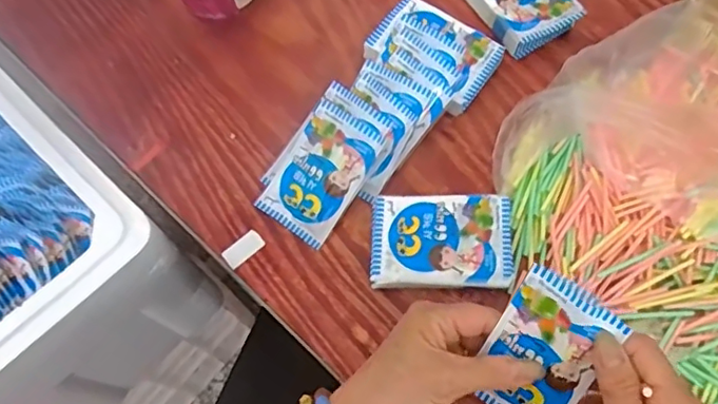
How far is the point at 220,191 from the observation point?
0.503 meters

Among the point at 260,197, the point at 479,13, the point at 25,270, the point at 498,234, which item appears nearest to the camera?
the point at 498,234

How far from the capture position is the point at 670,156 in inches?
17.57

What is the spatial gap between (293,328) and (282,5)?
302mm

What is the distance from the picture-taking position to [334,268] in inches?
18.61

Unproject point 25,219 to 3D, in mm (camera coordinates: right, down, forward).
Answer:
(-328, 18, 613)

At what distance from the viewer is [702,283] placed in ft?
1.405

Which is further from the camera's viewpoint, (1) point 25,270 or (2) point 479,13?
(1) point 25,270

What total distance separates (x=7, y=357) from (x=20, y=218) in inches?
8.27

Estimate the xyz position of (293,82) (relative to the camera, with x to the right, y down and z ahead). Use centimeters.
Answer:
(-5.6, -10.4, 52.7)

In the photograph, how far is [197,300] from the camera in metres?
0.605

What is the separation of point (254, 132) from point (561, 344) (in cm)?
31.1

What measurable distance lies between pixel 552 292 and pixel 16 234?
52.1 cm

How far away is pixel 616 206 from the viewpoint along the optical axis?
455mm

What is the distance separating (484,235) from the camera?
17.62 inches

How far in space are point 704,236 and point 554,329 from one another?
0.178 meters

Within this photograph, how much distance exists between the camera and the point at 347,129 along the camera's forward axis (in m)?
0.475

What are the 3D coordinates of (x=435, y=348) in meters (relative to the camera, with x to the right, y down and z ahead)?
(0.046, 0.087, 0.347)

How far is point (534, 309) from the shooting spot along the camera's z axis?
340mm

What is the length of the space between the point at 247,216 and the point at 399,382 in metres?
0.210

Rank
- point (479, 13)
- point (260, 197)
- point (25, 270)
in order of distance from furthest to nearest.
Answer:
1. point (25, 270)
2. point (479, 13)
3. point (260, 197)

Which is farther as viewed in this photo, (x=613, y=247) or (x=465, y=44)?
(x=465, y=44)
